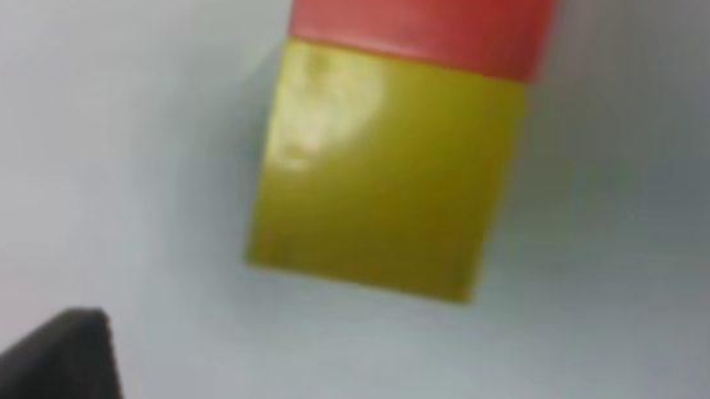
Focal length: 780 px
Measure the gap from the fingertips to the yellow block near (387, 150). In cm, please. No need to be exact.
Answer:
About 3 cm
